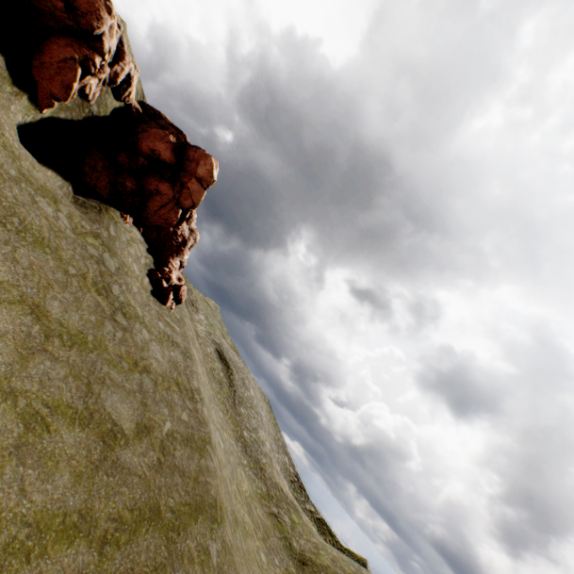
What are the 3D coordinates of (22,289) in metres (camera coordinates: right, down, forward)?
(-9.22, 0.10, 10.62)

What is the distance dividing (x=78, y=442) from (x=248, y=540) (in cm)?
1486

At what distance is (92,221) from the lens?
56.1ft

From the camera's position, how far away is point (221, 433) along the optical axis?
84.7ft

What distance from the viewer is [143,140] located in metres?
22.1

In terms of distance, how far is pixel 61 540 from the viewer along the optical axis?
329 inches

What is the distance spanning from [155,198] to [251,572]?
2449 centimetres

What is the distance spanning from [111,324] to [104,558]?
29.3 ft

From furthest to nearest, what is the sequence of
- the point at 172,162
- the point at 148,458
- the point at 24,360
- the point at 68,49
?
the point at 172,162
the point at 68,49
the point at 148,458
the point at 24,360

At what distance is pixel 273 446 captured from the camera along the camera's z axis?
163 ft

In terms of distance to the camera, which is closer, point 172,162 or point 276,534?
point 172,162

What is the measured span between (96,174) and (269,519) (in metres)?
30.3

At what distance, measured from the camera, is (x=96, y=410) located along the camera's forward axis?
1155 cm

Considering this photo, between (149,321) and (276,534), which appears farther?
(276,534)

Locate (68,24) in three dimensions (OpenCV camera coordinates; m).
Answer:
(-10.48, -12.56, 14.52)

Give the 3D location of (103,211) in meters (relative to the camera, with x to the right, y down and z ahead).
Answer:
(-11.17, -4.56, 18.44)

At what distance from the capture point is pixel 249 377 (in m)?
50.1

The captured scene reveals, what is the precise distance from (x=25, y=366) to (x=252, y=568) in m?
17.1

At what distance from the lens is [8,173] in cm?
1207

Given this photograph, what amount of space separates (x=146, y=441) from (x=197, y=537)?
4559 mm

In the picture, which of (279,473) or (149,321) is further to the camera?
(279,473)

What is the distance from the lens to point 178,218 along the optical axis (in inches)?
962

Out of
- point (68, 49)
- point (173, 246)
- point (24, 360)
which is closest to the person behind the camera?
point (24, 360)
